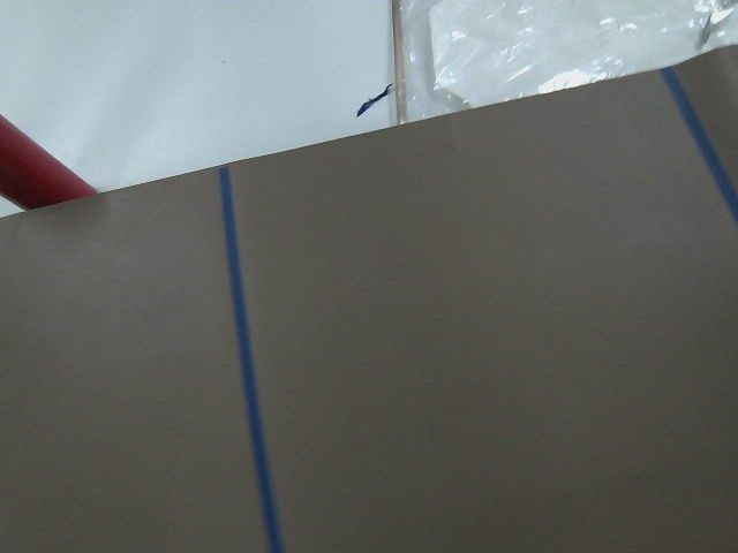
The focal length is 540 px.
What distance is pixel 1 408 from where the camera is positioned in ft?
1.369

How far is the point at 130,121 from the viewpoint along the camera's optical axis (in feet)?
1.948

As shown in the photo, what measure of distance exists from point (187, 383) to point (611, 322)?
318 millimetres

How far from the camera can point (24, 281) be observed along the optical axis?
1.483ft

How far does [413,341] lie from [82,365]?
0.853 ft

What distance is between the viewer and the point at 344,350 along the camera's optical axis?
1.321ft

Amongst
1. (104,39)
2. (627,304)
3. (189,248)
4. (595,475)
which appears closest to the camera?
(595,475)

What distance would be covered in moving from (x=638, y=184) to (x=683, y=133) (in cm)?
6.3

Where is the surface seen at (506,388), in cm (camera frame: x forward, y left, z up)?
(38.2, -9.8, -7.8)

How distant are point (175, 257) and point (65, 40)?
15.73 inches

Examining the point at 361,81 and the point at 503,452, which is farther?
the point at 361,81

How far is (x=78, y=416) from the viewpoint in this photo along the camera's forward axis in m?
0.408

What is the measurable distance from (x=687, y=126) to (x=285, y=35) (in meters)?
0.419

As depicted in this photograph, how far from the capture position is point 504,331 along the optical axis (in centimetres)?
39.6

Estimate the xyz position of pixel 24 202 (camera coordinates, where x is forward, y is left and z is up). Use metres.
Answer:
(0.483, 0.311, 0.070)

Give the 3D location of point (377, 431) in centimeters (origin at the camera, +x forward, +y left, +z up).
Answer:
(38.1, -0.6, -10.8)

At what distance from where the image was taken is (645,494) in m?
0.351

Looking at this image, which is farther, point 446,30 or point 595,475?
point 446,30

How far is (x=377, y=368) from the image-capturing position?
396 millimetres

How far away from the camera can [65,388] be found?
1.367ft

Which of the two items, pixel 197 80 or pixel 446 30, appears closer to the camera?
pixel 446 30

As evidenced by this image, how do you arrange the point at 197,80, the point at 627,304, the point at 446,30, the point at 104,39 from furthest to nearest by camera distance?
1. the point at 104,39
2. the point at 197,80
3. the point at 446,30
4. the point at 627,304

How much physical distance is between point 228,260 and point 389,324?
142 mm
